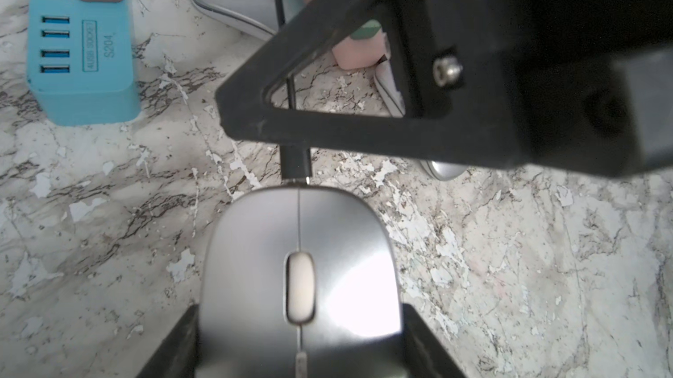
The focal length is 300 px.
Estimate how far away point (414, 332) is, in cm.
8.0
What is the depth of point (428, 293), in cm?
21.0
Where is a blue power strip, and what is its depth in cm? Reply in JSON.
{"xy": [81, 80], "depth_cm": 15.9}
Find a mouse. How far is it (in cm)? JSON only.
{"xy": [301, 325], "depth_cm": 7.5}
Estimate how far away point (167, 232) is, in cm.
17.2
